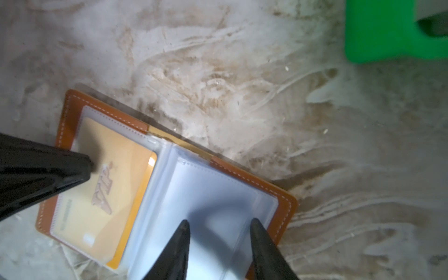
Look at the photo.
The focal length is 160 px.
Operator: In a left-to-right mirrored copy of this picture, which half holds the gold card at (x=97, y=208): right or left?
Robot: right
Operator: One statement says the gold card at (x=97, y=208) is right of the image centre; another says it is left. Which should be accepted, the first or the second?
Robot: the second
